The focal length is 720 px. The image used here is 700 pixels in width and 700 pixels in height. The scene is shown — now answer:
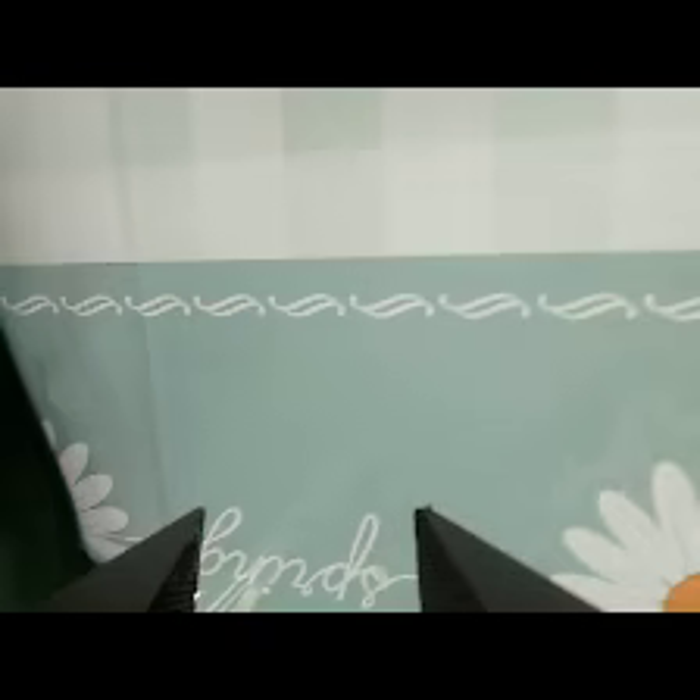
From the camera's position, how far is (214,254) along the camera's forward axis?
30.3cm

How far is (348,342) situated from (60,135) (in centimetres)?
15.5

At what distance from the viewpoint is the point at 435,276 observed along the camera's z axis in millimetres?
272

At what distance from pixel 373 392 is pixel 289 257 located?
0.07 m

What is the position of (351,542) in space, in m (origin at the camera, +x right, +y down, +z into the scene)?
(0.021, 0.068, 0.318)

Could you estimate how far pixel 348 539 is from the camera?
0.32m

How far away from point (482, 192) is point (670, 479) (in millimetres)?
125

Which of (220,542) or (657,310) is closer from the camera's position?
(657,310)

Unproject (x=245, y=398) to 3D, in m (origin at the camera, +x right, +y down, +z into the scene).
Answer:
(-0.026, 0.004, 0.317)

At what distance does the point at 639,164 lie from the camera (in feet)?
0.78

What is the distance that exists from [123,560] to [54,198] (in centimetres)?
22.1

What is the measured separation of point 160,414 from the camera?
33.6 centimetres

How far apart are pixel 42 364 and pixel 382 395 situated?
17.3 cm

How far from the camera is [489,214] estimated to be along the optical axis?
10.21 inches

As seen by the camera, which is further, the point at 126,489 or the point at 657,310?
the point at 126,489

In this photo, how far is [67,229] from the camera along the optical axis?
1.067 feet

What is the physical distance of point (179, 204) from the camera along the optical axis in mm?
302

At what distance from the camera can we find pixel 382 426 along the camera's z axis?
0.975ft

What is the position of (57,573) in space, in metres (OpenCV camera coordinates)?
(-0.125, 0.094, 0.363)

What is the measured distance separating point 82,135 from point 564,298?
0.689 ft
